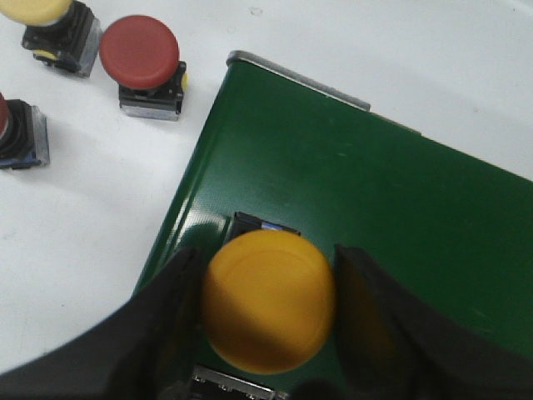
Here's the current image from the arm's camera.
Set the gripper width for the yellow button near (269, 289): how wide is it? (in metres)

Something like 0.037 m.

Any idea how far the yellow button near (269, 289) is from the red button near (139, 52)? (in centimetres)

It's about 14.4 cm.

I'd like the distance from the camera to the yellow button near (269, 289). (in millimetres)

Close to 110 mm.

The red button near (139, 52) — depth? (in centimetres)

I'd estimate 20.1 cm.

